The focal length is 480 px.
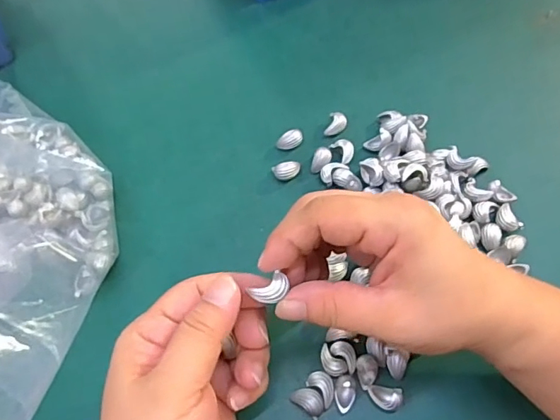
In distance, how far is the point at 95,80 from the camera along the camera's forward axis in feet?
1.31

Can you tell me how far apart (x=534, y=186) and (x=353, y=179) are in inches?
4.84

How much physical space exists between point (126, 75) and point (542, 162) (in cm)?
32.8

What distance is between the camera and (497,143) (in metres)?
0.34

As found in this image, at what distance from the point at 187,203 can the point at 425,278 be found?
0.630 feet

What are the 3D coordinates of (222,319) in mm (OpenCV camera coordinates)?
(-25, 47, 209)

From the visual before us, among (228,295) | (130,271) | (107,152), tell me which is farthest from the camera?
(107,152)

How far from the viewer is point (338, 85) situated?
37.8cm

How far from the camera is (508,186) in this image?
0.33m

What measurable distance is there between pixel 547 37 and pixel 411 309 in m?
0.30

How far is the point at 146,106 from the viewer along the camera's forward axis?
1.253ft

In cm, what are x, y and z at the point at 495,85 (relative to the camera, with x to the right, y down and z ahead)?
(16.6, -9.6, 36.8)

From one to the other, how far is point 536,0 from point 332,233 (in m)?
0.33

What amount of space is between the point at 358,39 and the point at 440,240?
9.74 inches

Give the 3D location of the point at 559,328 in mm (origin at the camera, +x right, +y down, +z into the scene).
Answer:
(125, 53, 215)

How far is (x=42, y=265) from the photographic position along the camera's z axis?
0.984 ft

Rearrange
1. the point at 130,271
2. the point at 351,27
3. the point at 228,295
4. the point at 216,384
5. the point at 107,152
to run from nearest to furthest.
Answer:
the point at 228,295 < the point at 216,384 < the point at 130,271 < the point at 107,152 < the point at 351,27

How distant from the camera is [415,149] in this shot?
332 mm

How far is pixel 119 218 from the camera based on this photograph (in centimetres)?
33.9

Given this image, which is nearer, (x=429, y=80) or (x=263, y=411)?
(x=263, y=411)

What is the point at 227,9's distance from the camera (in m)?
0.43

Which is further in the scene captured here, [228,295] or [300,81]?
[300,81]
